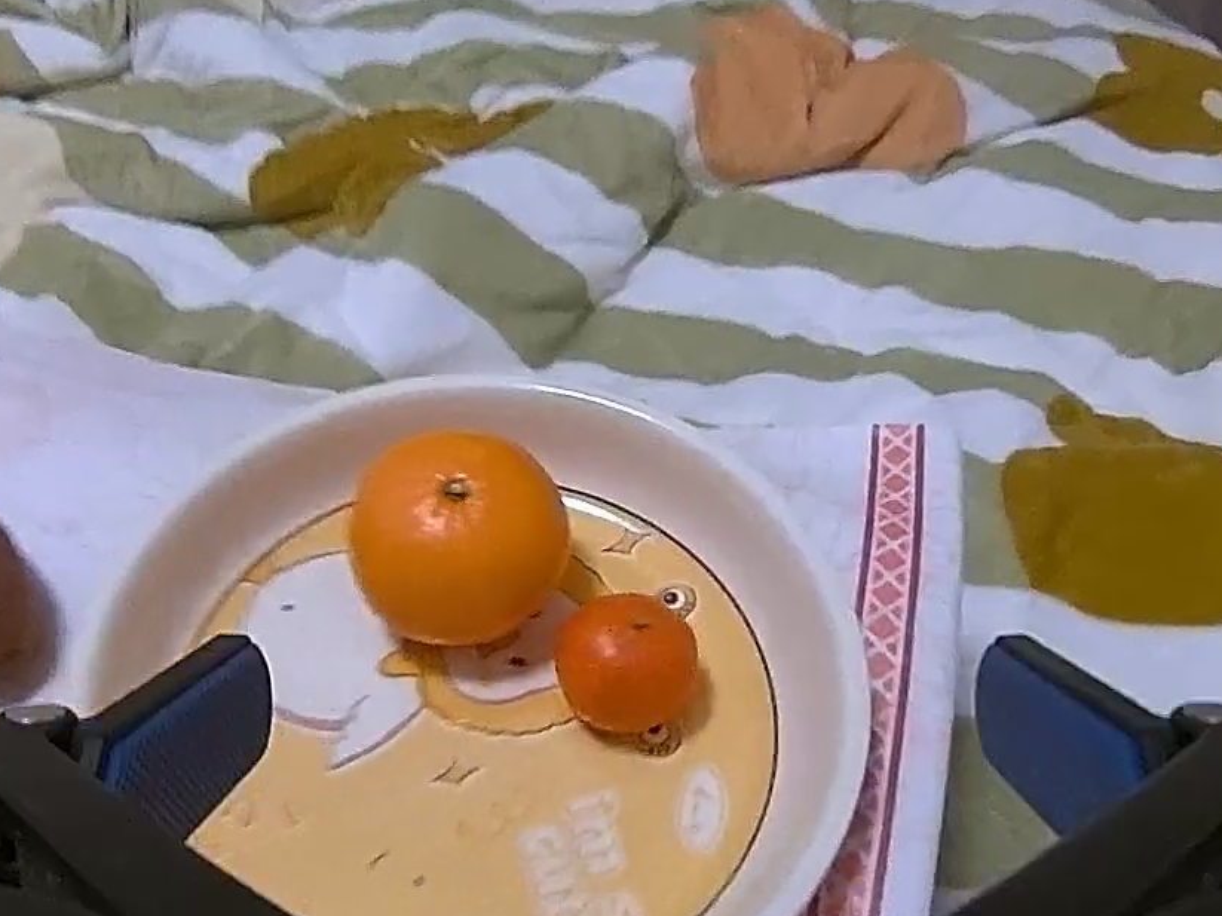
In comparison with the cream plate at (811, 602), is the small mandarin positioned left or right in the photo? Left.
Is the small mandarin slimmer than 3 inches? Yes.
